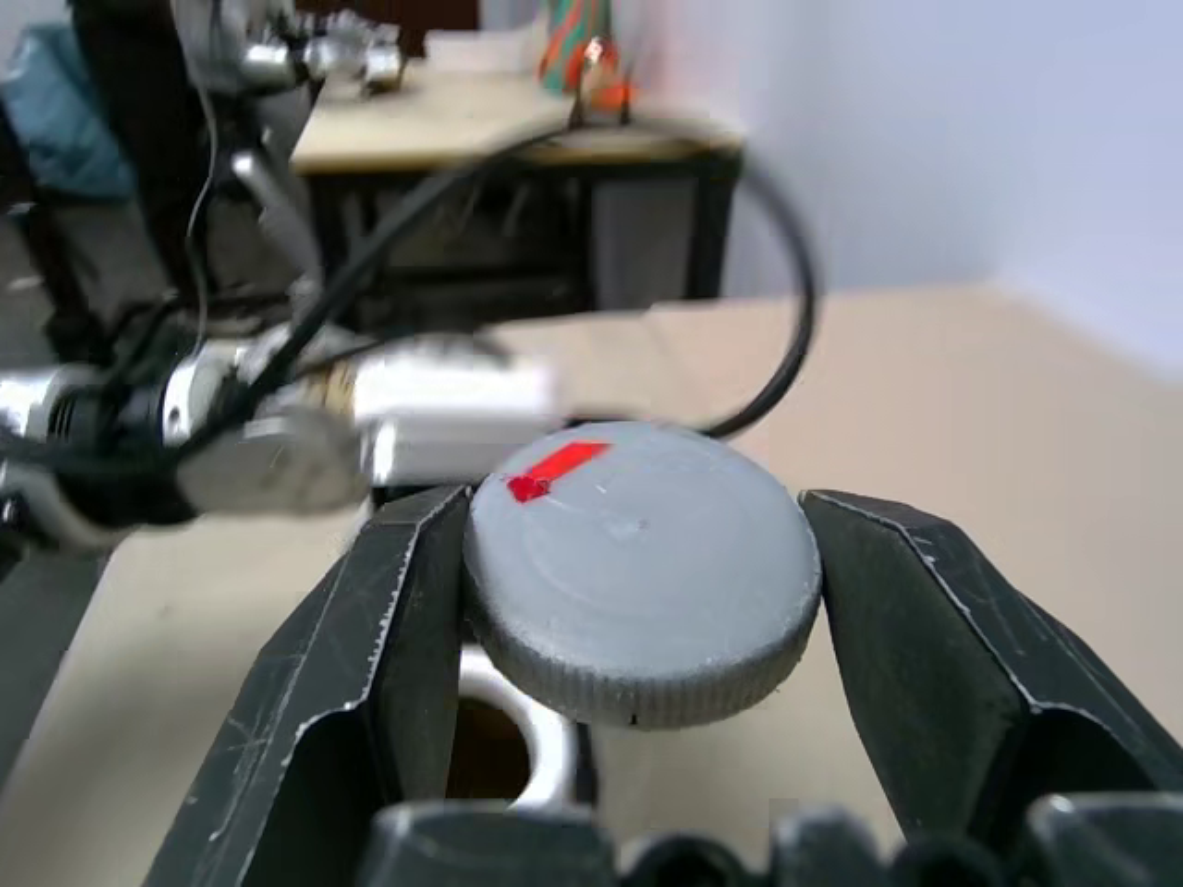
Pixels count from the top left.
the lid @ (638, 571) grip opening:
4.5 cm
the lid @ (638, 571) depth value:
9.2 cm
